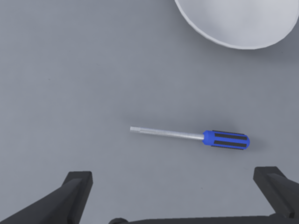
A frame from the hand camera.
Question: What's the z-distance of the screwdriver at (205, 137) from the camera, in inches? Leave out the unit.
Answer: 9.7

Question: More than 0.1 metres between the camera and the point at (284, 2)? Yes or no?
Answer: yes

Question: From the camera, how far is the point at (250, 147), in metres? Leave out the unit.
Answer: 0.265

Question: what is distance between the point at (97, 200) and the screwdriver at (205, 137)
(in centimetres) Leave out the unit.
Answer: 12.7

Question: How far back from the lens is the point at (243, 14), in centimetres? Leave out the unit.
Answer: 30.2

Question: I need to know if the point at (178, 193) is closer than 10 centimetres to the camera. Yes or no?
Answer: no

